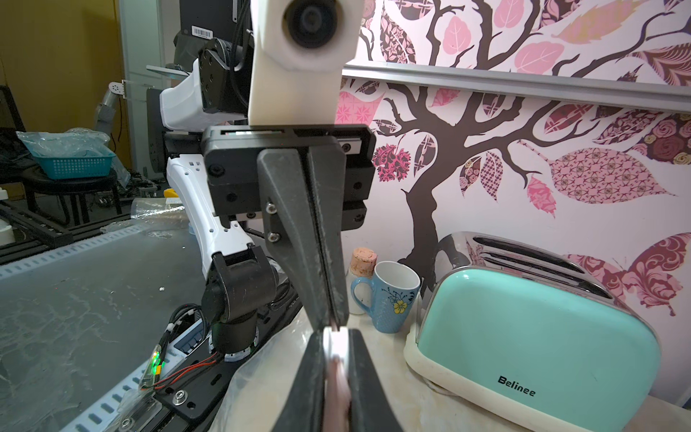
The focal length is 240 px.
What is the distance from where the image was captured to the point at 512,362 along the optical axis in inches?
12.58

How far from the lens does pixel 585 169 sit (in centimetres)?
42.4

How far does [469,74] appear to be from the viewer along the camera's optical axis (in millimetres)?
423

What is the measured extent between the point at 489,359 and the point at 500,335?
37mm

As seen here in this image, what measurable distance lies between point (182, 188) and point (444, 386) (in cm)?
48.1

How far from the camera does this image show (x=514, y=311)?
0.308 metres

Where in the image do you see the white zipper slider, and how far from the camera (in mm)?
(337,341), 85 mm

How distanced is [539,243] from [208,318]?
594mm

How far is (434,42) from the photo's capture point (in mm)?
462

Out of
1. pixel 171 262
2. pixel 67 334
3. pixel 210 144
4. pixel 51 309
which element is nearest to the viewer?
pixel 210 144

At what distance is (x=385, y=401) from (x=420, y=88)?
1.735 ft

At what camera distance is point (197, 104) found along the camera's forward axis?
0.294 meters

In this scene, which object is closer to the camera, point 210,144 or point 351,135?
point 210,144

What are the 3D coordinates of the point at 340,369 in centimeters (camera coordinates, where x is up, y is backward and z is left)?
(-4.9, -7.8, -0.1)

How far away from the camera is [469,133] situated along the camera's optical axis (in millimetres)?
475

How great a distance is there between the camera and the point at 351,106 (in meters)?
0.549

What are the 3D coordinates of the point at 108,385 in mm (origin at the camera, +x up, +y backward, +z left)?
(-203, -296, 279)

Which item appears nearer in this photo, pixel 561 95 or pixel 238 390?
pixel 238 390
